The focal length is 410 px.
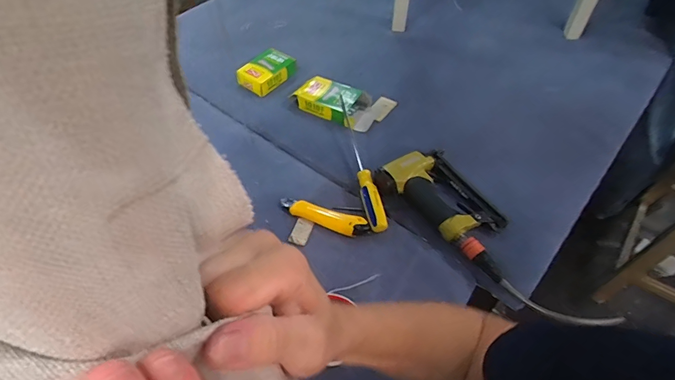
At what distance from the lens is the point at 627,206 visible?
1.477 meters

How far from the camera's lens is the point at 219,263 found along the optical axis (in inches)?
8.33

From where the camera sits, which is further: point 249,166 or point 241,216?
point 249,166

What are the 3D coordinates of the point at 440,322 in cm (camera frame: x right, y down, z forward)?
(9.9, 12.7, 38.9)

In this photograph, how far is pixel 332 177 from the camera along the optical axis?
0.752m

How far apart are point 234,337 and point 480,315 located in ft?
1.066

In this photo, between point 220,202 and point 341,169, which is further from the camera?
point 341,169

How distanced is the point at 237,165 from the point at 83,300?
0.638m

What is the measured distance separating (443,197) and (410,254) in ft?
0.364

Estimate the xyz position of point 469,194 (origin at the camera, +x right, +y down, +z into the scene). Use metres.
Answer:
(0.218, 0.007, 0.673)

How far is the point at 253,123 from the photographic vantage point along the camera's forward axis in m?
0.827

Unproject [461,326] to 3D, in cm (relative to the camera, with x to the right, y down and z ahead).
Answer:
(12.2, 13.4, 40.0)

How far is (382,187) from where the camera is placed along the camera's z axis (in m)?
0.682

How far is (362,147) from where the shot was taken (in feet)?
2.462

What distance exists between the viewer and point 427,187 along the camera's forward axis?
0.679m

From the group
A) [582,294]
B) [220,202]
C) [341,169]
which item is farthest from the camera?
[582,294]

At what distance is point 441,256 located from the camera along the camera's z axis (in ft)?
2.072

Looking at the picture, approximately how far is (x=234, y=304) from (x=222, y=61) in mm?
874

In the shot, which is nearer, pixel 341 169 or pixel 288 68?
pixel 341 169

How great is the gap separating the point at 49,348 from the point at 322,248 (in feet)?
1.760

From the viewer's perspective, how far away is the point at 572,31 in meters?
1.212

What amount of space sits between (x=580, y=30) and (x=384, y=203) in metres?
0.921

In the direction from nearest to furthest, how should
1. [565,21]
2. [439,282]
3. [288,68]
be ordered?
[439,282] → [288,68] → [565,21]
